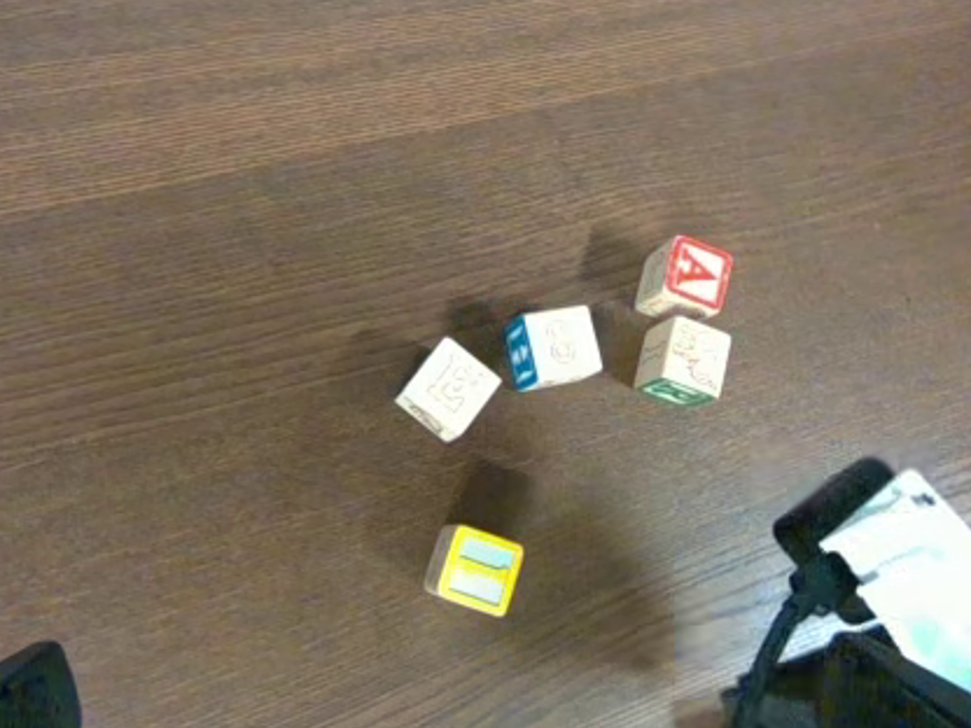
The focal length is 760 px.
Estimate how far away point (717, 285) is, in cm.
35.2
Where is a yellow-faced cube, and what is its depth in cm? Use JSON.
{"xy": [477, 568], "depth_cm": 30.6}
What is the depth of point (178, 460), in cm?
31.7
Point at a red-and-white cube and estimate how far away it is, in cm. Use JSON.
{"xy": [687, 274], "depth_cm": 34.9}
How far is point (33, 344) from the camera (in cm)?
31.2
